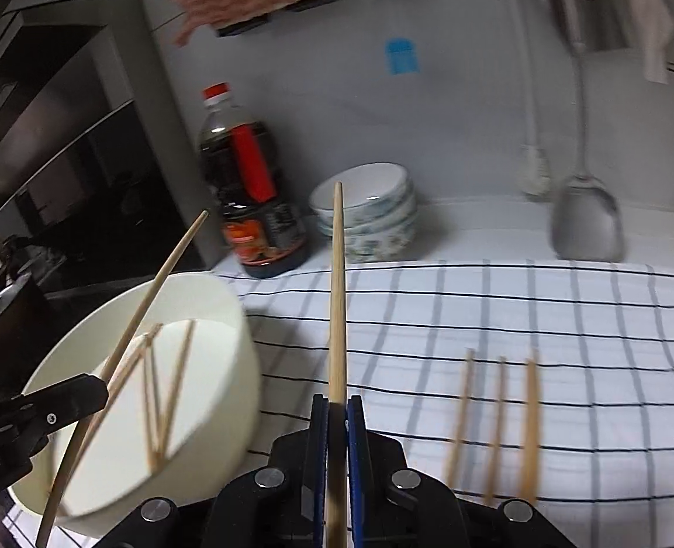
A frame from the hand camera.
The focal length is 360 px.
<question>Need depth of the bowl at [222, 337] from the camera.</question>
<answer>Approx. 347 mm.</answer>
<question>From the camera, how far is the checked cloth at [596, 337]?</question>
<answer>Approx. 258 mm.</answer>
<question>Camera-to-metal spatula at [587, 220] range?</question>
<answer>Approx. 316 mm.</answer>
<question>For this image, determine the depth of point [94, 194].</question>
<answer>Approx. 509 mm.</answer>
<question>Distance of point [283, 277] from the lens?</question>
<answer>Approx. 459 mm.</answer>
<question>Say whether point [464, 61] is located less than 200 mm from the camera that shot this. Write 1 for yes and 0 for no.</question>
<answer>0</answer>
